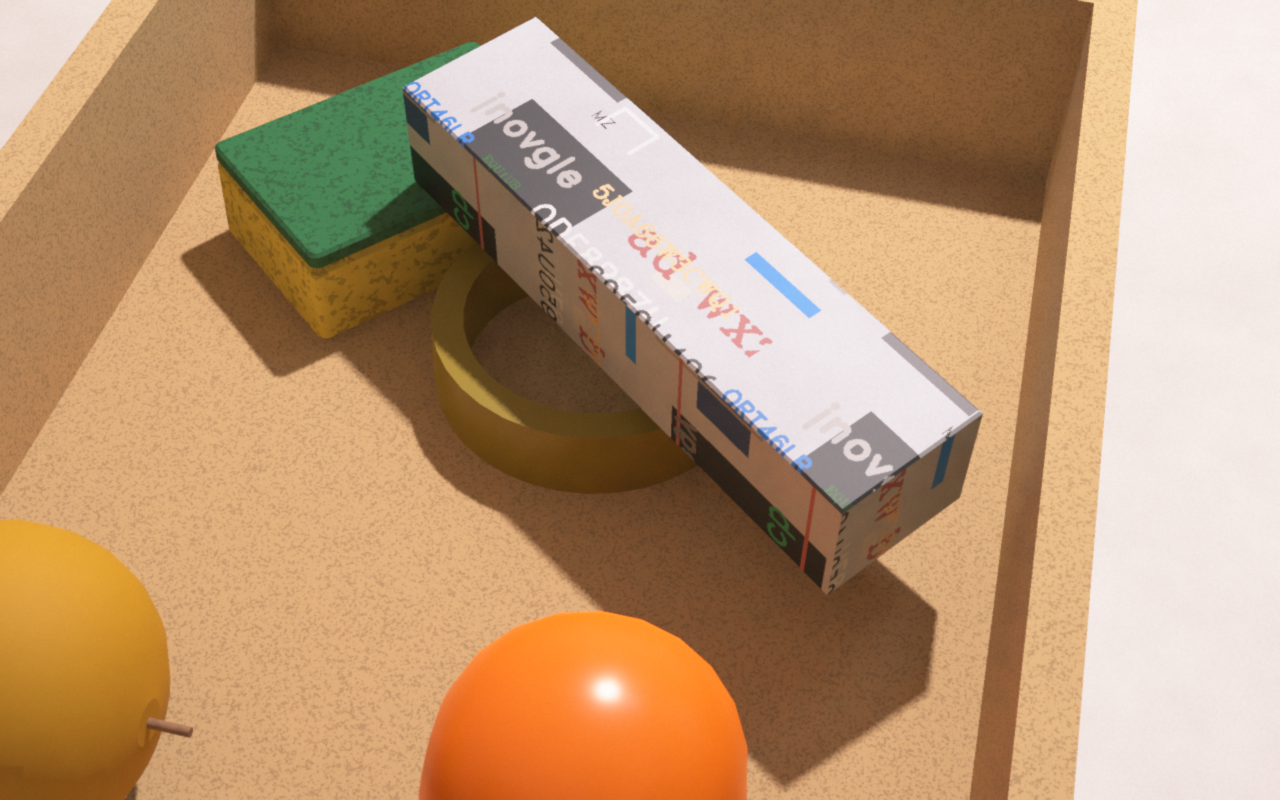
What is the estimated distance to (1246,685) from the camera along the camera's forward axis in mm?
478

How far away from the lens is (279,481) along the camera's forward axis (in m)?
0.509

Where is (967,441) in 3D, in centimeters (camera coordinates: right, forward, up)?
(8.2, 45.1, -1.0)

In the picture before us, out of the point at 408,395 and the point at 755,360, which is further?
the point at 408,395

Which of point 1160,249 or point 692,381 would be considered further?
point 1160,249

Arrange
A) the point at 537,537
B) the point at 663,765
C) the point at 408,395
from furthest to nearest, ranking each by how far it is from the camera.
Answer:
the point at 408,395
the point at 537,537
the point at 663,765

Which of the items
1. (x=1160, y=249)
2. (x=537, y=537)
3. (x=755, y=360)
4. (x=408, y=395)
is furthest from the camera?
(x=1160, y=249)

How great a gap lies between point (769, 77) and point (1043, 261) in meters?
0.116

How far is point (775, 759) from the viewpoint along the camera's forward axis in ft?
1.491

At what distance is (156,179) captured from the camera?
1.847 ft

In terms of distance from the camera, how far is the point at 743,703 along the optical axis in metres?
0.465

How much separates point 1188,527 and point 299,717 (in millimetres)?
253

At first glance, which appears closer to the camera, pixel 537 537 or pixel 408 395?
pixel 537 537

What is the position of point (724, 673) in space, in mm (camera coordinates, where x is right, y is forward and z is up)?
(22, 471, -71)

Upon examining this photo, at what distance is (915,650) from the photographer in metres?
0.478

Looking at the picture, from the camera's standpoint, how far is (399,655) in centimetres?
47.1

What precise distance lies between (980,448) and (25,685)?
27.6cm

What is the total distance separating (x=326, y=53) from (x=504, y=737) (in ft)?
1.121

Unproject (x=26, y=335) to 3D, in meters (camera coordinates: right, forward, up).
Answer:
(-0.170, 0.498, 0.018)

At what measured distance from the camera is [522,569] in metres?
0.491

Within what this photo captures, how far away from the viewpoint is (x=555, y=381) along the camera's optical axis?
1.768 feet

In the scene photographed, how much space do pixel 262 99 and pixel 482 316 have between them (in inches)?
5.35

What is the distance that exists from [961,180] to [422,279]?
0.187 metres
